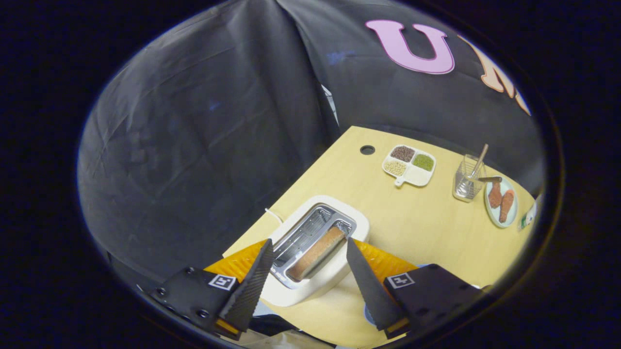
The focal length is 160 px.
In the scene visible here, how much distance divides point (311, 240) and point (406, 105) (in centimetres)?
64.0

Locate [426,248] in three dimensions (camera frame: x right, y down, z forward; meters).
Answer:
(0.261, 0.184, 0.273)

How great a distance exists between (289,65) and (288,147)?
44.4cm

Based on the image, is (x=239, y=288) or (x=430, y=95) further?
(x=430, y=95)

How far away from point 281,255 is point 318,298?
188 millimetres

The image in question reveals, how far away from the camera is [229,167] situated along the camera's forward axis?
569 millimetres

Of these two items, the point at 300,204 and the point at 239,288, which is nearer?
the point at 239,288

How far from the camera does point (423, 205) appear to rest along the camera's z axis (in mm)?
351

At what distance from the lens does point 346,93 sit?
610mm

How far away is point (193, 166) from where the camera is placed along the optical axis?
462mm

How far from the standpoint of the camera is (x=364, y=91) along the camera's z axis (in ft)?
1.813

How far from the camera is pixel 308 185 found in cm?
52.4

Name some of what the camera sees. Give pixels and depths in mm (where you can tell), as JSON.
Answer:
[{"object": "white divided dish", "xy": [409, 166], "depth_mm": 432}, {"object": "pale plate", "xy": [502, 202]}, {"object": "toaster", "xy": [318, 247]}, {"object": "clear glass holder", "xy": [466, 183]}, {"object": "light wooden table", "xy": [417, 228], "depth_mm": 318}, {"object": "thin white cord", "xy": [273, 214]}]

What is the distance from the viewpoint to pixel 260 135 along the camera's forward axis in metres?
0.598

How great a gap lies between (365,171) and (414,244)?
11.64 inches

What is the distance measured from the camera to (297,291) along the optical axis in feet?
0.514

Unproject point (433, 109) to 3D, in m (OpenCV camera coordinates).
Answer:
(0.453, -0.312, 0.422)

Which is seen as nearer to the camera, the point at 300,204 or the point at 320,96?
the point at 300,204
